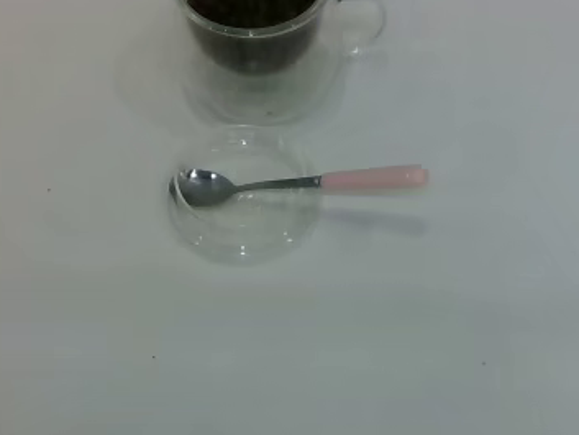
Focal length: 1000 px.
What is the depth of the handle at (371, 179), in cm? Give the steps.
Physical size: about 6.0 cm
Edge pixels: (320, 185), (426, 174)
Apparent size = sqrt((426 - 320)^2 + (185 - 174)^2) = 107 px
Distance = focal length * physical size / apparent size = 1000 * 6.0 / 107 = 56.1 cm
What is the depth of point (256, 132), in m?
0.581
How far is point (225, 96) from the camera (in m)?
0.593
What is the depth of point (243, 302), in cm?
53.0
